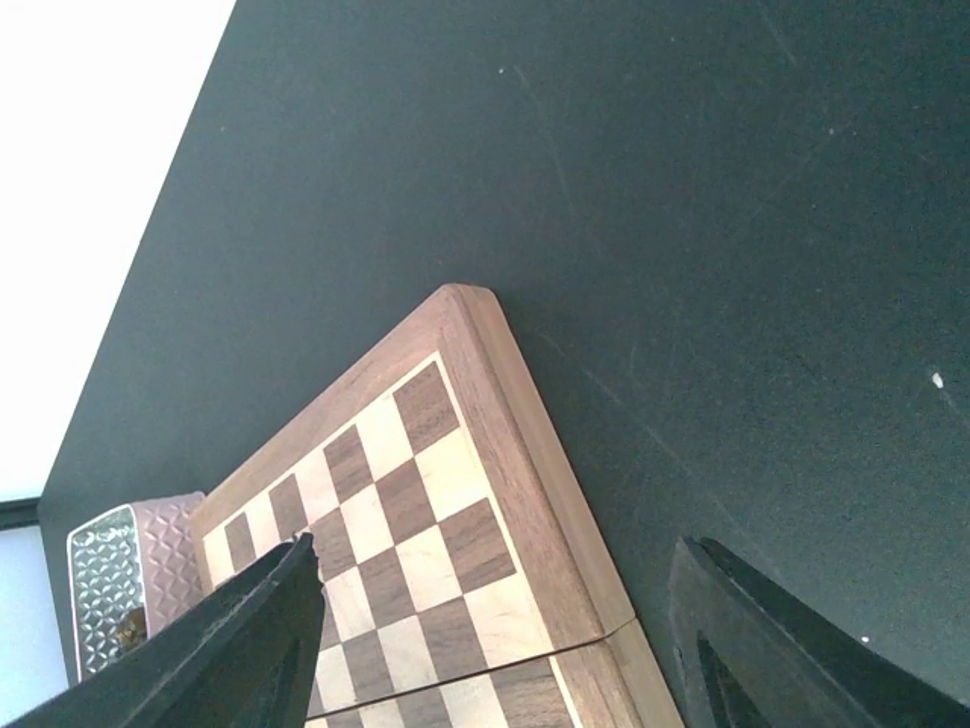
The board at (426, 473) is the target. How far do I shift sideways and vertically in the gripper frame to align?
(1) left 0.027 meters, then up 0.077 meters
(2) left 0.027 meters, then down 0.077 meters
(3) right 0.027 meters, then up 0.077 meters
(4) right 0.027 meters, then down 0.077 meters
2

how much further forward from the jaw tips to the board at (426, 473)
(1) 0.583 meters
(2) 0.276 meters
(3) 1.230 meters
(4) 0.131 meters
4

